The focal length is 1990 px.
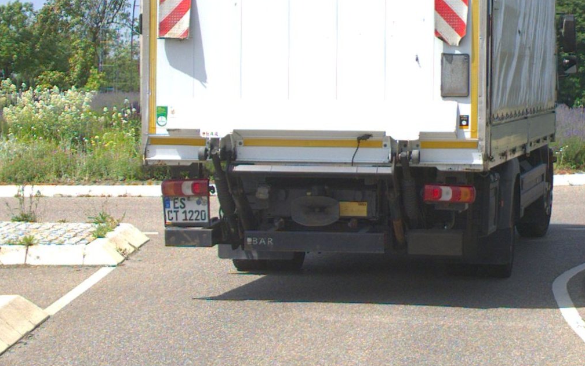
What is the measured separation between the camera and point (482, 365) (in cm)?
1134

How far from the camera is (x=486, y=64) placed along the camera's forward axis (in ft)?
44.1

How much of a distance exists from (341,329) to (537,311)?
1.99 m

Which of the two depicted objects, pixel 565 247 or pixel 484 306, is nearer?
pixel 484 306

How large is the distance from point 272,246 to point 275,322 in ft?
3.12

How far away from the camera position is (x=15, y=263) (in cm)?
1756

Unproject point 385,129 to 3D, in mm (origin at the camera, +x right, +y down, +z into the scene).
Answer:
(654, -376, 13894)

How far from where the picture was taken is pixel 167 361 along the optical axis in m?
11.6

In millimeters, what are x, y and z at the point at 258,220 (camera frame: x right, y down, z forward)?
(-244, 266, 14462)

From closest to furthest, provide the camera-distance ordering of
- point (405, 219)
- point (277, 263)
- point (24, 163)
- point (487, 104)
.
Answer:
point (487, 104) → point (405, 219) → point (277, 263) → point (24, 163)

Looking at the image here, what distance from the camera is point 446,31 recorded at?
13826 mm

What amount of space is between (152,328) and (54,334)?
0.71 m

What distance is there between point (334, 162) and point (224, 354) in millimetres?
2568

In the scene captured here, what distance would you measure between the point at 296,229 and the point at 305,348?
2.58 metres

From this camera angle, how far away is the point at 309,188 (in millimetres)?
15650

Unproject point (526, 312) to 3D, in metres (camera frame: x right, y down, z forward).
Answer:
(1.67, 0.93, 14.21)

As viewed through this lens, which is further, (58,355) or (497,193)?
(497,193)

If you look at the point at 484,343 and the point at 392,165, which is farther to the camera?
the point at 392,165

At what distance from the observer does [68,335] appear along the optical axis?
41.5 ft

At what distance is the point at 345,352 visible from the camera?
465 inches

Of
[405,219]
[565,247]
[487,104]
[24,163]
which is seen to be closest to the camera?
[487,104]

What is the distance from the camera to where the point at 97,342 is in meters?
12.3

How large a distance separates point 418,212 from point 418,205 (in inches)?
2.2
